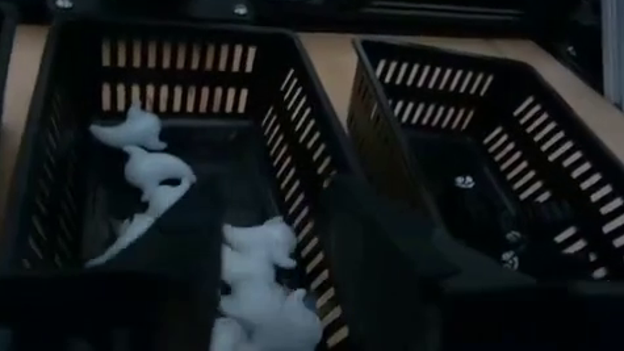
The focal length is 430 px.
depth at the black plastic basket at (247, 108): 9 inches.
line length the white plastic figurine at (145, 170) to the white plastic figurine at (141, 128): 1 inch.
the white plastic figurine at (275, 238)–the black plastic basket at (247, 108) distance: 3 inches.
